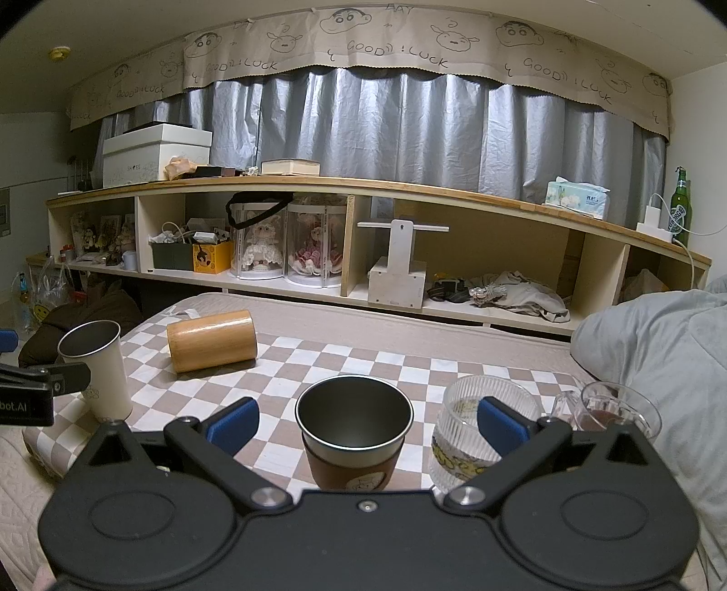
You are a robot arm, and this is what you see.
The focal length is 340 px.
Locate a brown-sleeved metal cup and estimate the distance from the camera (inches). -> 354,438, 10.7 in
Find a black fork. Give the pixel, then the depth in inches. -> not in the image
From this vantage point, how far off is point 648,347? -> roughly 18.3 in
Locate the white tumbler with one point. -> 98,368
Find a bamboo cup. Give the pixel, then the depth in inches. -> 211,341, 16.1 in
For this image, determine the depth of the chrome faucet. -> not in frame
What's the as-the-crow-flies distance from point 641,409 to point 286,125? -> roughly 47.0 in
